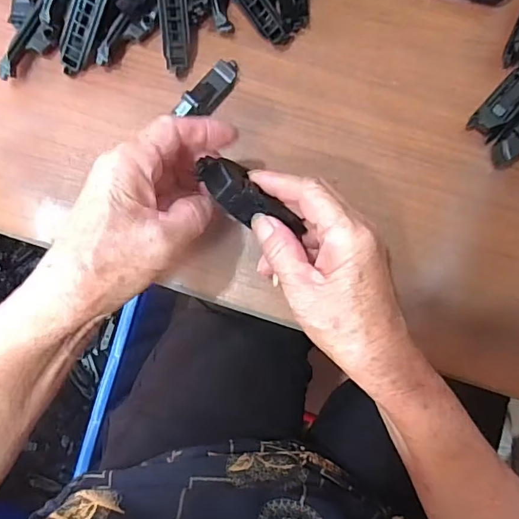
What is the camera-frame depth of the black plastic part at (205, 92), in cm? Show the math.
Edge pixels: (179, 117), (234, 61)
True size across the view ≈ 5.5 cm
Size in the image = √((234 - 179)² + (117 - 61)²) = 78 px
Focal length ≈ 470 px
Distance = focal length · true size / size in the image = 470 · 5.5 / 78 = 33.1 cm
